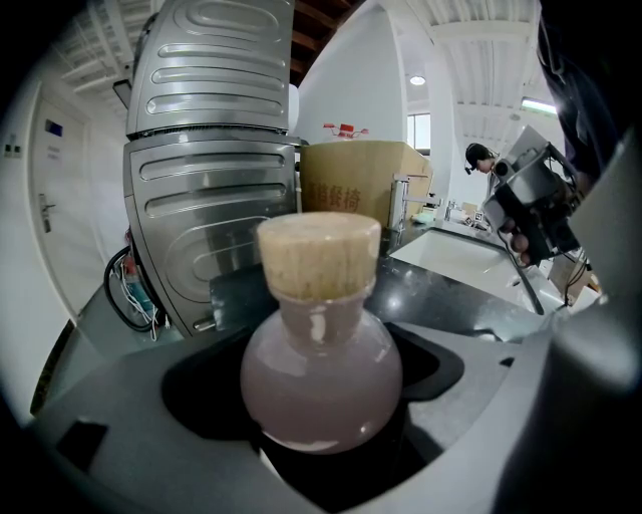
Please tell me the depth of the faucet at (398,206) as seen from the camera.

422 mm

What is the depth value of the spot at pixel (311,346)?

65 mm

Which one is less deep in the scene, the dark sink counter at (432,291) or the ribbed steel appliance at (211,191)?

The dark sink counter

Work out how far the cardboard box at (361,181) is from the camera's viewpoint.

532 mm

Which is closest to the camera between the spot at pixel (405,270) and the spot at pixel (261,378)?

The spot at pixel (261,378)

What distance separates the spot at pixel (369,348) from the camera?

70 mm

